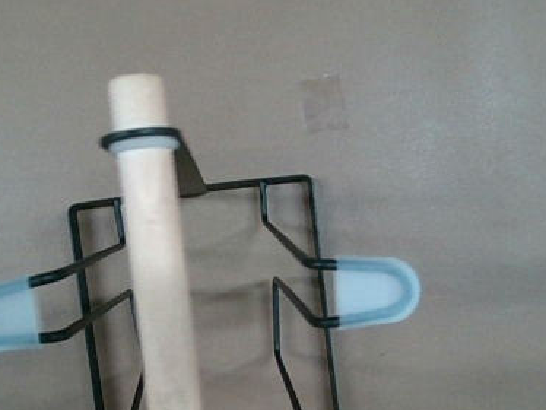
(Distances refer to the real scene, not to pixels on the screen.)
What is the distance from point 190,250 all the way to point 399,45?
157 millimetres

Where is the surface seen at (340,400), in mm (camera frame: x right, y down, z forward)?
(37, 108, 307)

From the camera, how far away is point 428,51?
1.050ft

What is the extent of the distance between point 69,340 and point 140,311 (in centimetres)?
19.2

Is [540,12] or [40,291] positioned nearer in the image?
[40,291]

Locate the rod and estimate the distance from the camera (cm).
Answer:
(159,285), 13.0 cm

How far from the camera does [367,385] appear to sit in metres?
0.308

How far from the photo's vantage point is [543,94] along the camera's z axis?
1.059 ft

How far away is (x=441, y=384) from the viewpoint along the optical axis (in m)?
0.311

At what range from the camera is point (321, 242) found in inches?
12.24

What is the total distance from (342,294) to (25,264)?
8.11 inches

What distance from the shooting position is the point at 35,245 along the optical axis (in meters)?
0.301

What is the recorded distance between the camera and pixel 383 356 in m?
0.310

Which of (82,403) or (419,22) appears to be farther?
(419,22)

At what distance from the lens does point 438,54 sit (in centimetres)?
32.0

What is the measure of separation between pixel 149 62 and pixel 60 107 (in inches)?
2.14

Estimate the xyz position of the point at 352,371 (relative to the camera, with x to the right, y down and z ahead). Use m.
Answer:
(0.044, 0.092, 0.308)

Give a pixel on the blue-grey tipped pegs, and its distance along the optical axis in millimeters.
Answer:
(371,291), 166 millimeters

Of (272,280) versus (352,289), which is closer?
(352,289)
